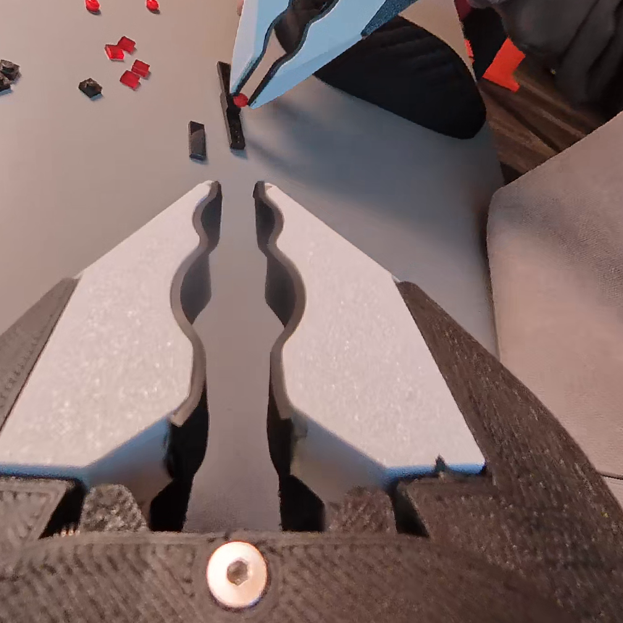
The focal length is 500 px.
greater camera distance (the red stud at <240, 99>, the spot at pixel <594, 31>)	The spot at pixel <594, 31>.
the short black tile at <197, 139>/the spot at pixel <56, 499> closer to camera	The spot at pixel <56, 499>.
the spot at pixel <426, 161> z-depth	34.2 cm.
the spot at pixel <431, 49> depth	39.3 cm.
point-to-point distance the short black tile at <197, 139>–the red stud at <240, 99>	3.5 cm.
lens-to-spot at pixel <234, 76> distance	23.3 cm.
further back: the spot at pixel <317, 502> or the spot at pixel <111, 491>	The spot at pixel <317, 502>.
